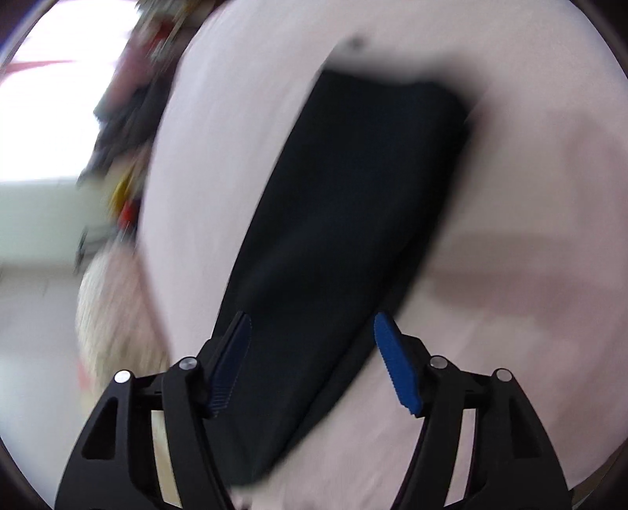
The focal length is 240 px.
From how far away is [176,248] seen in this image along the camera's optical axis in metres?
0.543

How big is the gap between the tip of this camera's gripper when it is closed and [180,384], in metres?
0.081

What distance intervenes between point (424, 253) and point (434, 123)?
0.296 feet

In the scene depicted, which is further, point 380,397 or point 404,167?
point 380,397

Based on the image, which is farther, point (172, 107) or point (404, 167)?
point (172, 107)

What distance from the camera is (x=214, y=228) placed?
1.264ft

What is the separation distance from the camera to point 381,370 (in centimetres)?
18.1

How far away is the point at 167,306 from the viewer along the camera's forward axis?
2.143 feet

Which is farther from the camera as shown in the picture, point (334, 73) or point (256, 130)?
point (256, 130)

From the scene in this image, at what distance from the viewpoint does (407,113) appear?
0.138m

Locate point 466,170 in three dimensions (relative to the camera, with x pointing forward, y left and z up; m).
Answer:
(0.131, -0.104, 0.058)

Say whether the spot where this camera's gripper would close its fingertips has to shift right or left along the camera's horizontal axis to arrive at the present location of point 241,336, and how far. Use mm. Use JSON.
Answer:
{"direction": "left", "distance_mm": 33}

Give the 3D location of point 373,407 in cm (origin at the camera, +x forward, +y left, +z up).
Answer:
(18.6, -5.6, -13.9)

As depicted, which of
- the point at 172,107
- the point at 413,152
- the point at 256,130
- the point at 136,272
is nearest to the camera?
the point at 413,152

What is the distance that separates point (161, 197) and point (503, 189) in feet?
2.821

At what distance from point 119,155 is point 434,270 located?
162.2 cm

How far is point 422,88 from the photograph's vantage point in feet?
0.410

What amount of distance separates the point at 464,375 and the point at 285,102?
31.1 cm

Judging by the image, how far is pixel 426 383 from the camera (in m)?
0.065

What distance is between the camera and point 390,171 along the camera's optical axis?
0.153 m

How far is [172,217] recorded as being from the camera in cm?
57.0

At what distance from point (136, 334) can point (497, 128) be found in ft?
3.064

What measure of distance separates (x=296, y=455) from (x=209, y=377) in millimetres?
323

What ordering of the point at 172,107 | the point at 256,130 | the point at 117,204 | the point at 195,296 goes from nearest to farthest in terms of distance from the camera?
the point at 256,130 → the point at 195,296 → the point at 172,107 → the point at 117,204

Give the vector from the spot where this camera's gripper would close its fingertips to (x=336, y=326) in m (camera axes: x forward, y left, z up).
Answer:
(0.067, -0.019, -0.022)

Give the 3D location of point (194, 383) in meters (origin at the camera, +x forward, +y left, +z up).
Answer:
(0.066, 0.039, -0.042)

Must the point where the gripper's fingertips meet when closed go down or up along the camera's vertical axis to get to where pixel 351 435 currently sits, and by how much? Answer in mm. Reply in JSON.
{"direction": "down", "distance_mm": 153}
